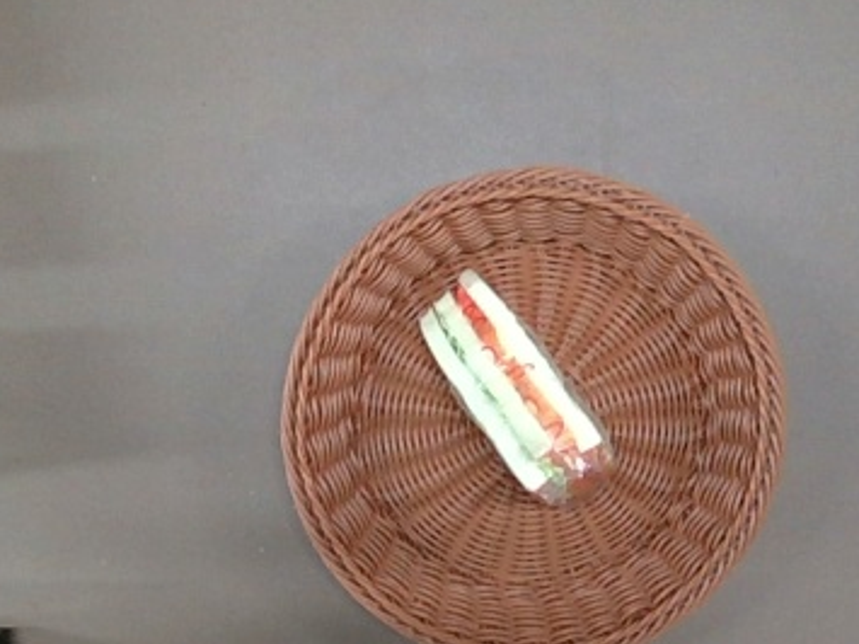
If a gripper is opened to exactly fit the sandwich and then used on the round reddish-brown wicker basket located at (385, 526), would the opening be too narrow or too wide? Answer: Too narrow
If the sandwich and the round reddish-brown wicker basket located at (385, 526) were moved into a crowded drawer, which would need the larger clear patch, the sandwich or the round reddish-brown wicker basket located at (385, 526)? Answer: The round reddish-brown wicker basket
